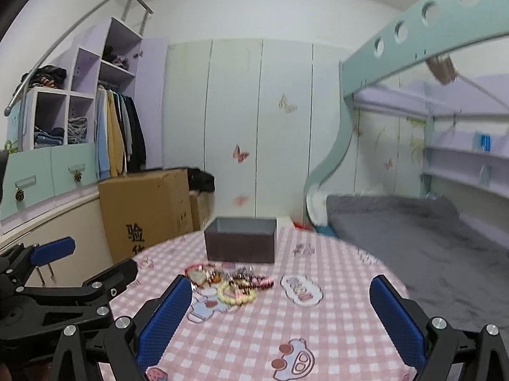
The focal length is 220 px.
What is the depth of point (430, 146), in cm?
156.5
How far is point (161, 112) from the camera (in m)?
1.40
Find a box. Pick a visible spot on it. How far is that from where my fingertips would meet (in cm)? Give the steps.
Where the fingertips would meet: at (281, 275), depth ≈ 12.9 cm
Box: at (231, 238), depth ≈ 42.0 cm
Ahead = object depth - fingertip depth = 42.0 - 12.9 = 29.1 cm
Right of the fingertips ≈ -9.3 cm
Down from the fingertips ≈ 1.0 cm
Total distance = √(ahead² + right² + down²) = √(29.1² + (-9.3)² + 1.0²) = 30.6 cm
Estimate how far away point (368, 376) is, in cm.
18.1
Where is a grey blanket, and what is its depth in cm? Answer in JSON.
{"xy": [460, 277], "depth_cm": 62.3}
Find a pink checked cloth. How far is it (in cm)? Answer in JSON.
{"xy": [303, 365], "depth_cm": 20.7}
